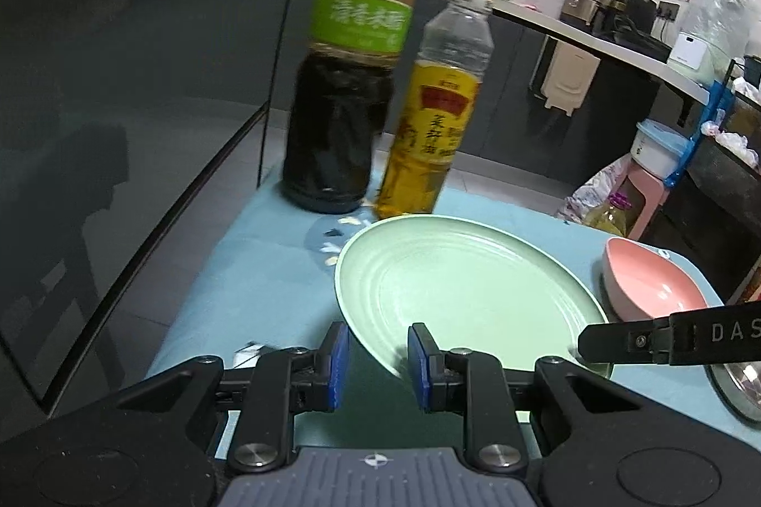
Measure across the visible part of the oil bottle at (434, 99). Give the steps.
Real size ~ 5.1 cm
Edge pixels: (407, 92), (471, 110)
Size in pixels = sqrt((471 - 407)**2 + (110 - 92)**2) = 66 px
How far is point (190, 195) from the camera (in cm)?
50.4
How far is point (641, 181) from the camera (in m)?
1.159
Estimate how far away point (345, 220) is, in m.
0.349
